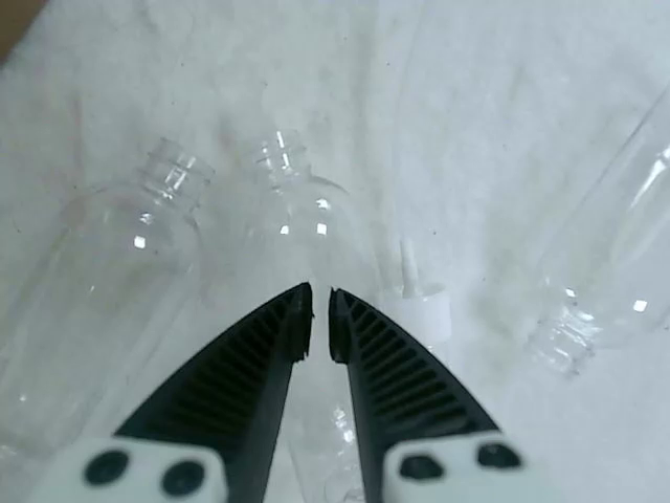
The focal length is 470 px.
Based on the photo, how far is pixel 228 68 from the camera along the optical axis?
162 mm

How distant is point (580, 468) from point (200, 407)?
6.59 inches

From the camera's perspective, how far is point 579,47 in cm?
17.5

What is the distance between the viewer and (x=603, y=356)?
18.4 centimetres

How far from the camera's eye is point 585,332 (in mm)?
183

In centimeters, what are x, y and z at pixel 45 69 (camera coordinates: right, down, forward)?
(-9.4, -5.8, 15.7)

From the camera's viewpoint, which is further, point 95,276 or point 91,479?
point 95,276

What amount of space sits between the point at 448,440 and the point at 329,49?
133mm

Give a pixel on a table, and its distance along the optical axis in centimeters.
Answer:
(236,63), 16.2 centimeters

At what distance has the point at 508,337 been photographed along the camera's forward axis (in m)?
0.181

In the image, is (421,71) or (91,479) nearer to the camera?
(91,479)

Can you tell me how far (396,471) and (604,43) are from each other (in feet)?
0.573

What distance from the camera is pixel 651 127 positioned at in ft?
0.586

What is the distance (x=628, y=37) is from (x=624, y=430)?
15.1 cm

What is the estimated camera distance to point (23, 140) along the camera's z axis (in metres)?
0.157

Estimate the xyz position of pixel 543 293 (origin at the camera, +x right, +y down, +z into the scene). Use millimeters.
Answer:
(82, 19, 182)

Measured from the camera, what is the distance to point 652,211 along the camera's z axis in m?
0.182
